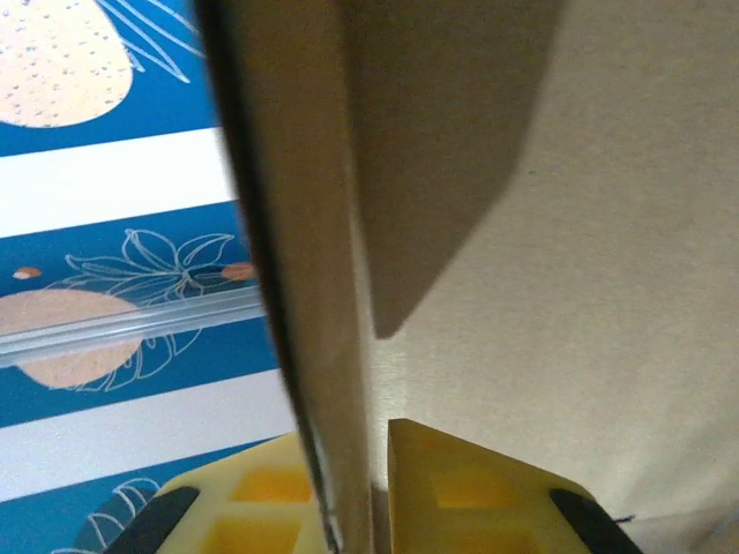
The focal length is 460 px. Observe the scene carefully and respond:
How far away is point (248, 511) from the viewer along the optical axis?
0.06 meters

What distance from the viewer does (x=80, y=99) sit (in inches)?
15.47

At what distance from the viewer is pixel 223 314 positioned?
78.6 cm

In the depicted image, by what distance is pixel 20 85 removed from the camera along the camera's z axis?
36.9cm

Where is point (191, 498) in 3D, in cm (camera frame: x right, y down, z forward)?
(-2.4, 3.0, 6.1)

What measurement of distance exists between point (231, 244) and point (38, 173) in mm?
248

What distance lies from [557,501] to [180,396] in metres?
0.77

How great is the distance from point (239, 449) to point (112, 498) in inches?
7.57

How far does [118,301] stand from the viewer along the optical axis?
0.72 m

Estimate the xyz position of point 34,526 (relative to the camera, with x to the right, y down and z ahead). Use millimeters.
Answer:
(-478, 359, 646)

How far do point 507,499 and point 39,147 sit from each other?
0.52 m

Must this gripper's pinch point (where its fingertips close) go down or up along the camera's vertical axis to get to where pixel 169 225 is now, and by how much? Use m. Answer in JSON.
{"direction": "up", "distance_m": 0.100}

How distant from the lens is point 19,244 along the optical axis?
545 millimetres

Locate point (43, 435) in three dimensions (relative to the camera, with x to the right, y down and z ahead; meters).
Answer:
(-0.505, 0.247, 0.700)

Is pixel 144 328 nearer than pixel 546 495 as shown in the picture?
No

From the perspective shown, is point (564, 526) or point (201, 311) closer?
point (564, 526)

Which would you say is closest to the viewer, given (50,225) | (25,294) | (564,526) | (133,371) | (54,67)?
(564,526)

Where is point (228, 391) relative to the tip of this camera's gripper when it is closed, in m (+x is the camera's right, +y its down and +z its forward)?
(-0.229, 0.154, 0.646)

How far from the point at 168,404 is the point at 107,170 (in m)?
0.41

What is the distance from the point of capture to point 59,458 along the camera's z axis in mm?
686

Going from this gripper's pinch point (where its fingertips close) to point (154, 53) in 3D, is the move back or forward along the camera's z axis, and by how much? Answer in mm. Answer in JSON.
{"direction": "forward", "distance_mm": 277}

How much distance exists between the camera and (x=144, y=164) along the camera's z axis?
0.48 metres

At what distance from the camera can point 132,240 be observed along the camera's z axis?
0.59 m

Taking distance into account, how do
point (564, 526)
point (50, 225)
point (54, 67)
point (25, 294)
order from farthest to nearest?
point (25, 294), point (50, 225), point (54, 67), point (564, 526)

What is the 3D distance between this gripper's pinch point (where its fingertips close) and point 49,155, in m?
0.49

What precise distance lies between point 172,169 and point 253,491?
0.49 m

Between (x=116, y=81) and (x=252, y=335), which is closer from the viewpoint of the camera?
(x=116, y=81)
